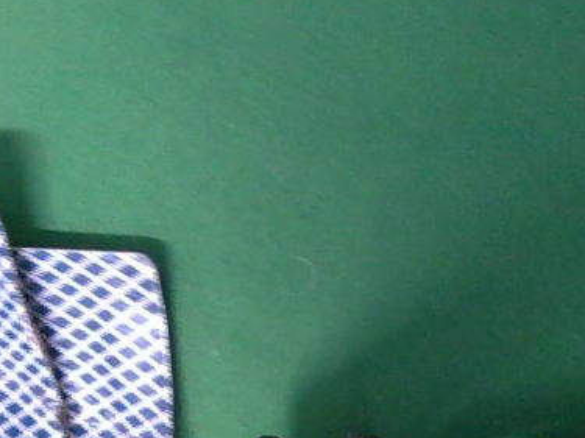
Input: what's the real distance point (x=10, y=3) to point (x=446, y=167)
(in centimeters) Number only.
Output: 7.0
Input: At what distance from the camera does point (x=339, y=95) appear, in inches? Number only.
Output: 3.3
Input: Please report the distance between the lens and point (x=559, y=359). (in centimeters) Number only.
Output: 8.2
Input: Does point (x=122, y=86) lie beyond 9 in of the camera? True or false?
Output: false
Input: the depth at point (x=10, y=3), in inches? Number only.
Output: 3.8
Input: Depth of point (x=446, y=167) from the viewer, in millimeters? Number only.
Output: 81
